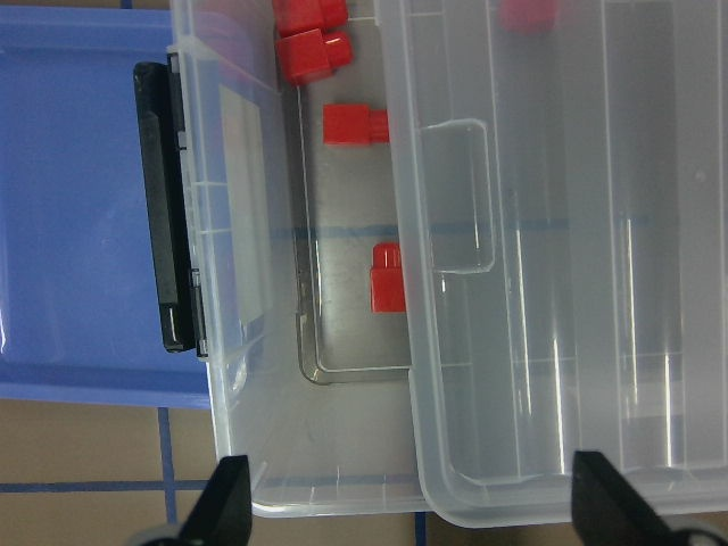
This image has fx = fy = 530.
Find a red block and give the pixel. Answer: (383, 276)
